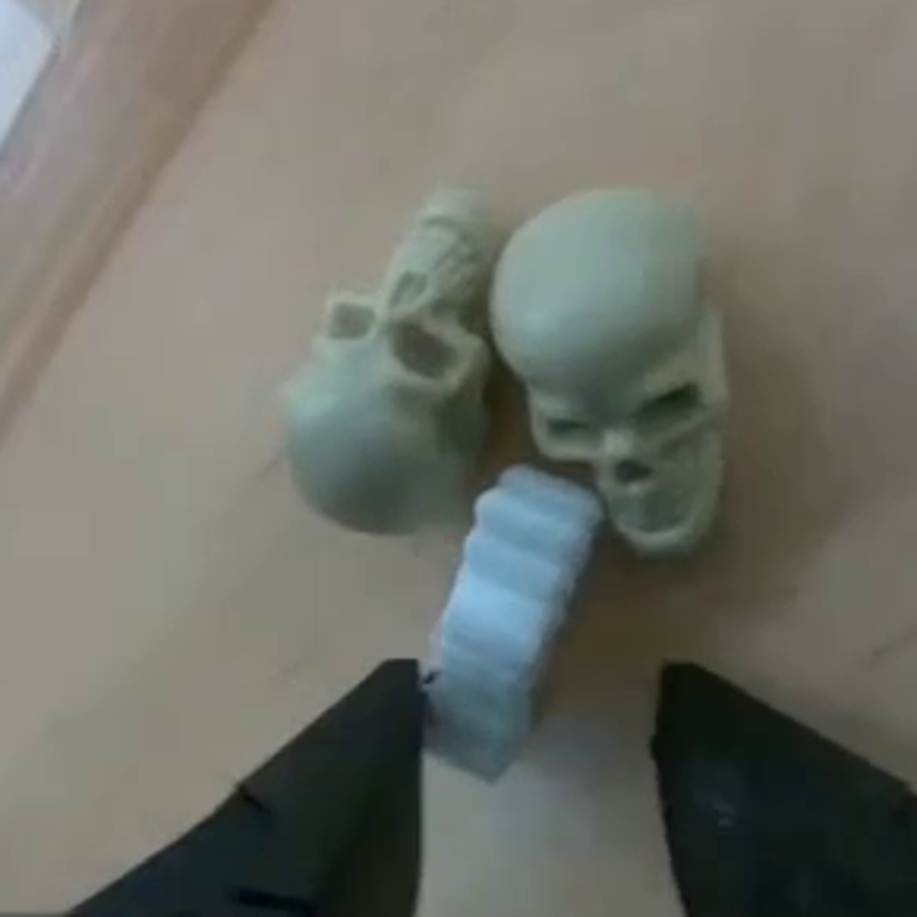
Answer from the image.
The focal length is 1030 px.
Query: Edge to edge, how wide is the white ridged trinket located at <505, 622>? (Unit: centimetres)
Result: About 1.1 cm.
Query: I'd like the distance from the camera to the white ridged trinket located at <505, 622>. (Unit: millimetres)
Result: Estimated at 100 mm.
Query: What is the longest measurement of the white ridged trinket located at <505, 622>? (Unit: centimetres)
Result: It measures roughly 3.2 cm.
